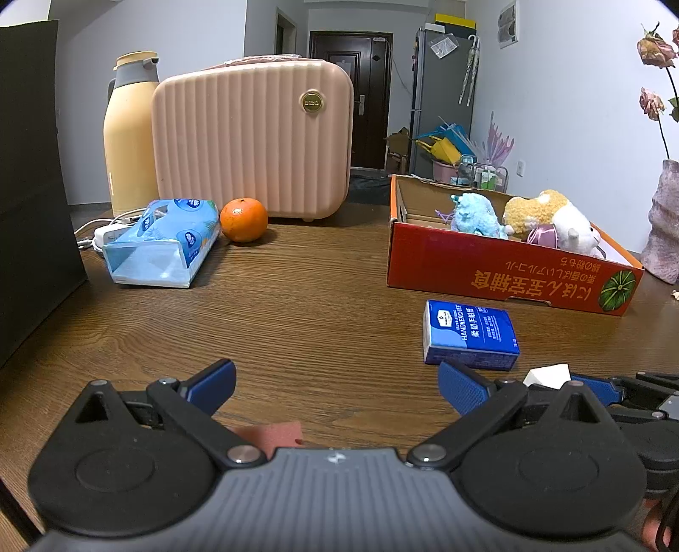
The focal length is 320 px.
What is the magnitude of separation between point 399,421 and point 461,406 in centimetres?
8.1

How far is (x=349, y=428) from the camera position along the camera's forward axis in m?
0.182

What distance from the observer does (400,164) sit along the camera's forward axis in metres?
3.758

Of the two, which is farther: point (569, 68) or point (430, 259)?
point (569, 68)

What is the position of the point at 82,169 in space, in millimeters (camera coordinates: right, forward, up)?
(-2919, 2563, 1301)

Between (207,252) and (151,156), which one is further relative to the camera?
(151,156)

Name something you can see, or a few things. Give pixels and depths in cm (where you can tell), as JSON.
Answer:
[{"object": "pink sponge", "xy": [272, 433]}, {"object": "vase", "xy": [664, 221]}, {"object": "white sponge", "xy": [548, 376], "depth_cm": 18.2}, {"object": "pale blue tissue pack", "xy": [159, 242], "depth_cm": 27.4}, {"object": "dark panel", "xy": [30, 191]}, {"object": "pink suitcase", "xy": [255, 140], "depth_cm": 39.1}]

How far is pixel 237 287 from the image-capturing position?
311 millimetres

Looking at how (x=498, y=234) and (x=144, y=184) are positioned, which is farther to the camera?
(x=144, y=184)

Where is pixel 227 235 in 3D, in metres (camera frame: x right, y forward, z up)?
(-0.141, 0.384, 0.061)

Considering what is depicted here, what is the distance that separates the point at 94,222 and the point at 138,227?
32.7 cm

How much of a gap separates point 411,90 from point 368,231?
14.290ft

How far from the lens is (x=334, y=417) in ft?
0.619

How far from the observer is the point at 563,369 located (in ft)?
0.594

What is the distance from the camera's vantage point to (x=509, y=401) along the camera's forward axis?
80mm

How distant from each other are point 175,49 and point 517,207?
2.999 m

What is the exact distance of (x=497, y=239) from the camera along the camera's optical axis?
27.0 centimetres

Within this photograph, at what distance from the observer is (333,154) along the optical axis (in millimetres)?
397
